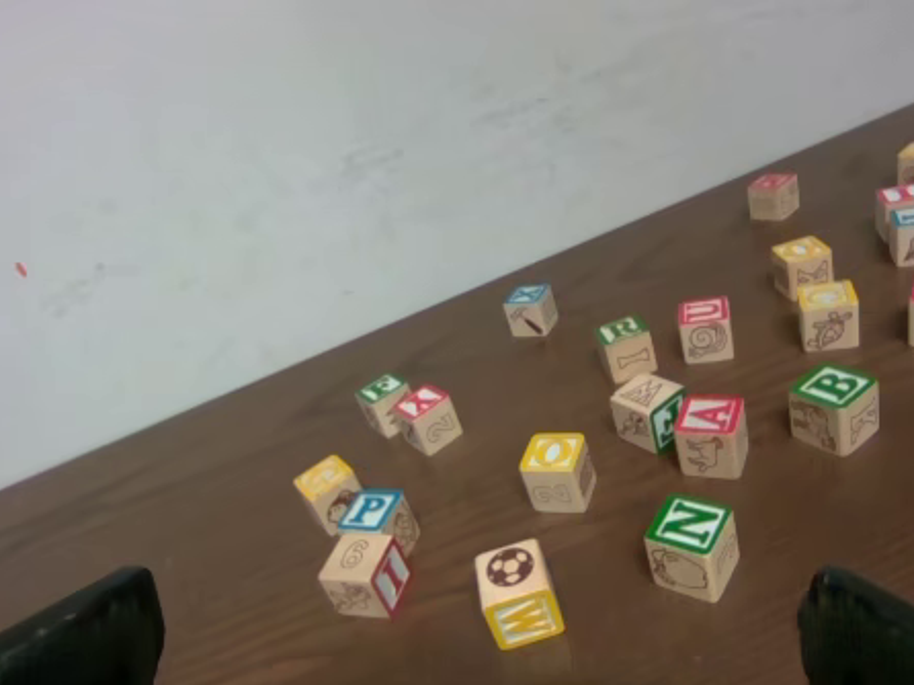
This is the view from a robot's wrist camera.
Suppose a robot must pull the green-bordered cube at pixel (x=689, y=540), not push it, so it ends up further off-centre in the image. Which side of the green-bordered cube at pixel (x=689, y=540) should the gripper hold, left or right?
right
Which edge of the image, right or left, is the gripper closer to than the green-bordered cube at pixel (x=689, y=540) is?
left
